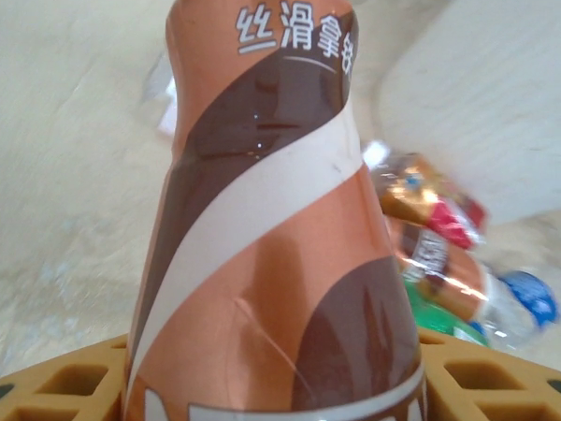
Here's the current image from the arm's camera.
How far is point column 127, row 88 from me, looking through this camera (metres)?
About 0.279 metres from the camera.
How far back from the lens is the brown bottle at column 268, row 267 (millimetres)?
About 56 millimetres.
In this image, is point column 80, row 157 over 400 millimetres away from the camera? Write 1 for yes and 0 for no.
0
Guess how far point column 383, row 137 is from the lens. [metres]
I'd estimate 0.389 metres.
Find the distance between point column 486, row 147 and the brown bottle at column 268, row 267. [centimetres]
Around 31.0 centimetres.
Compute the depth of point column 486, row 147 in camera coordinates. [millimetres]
It's 304 millimetres away.
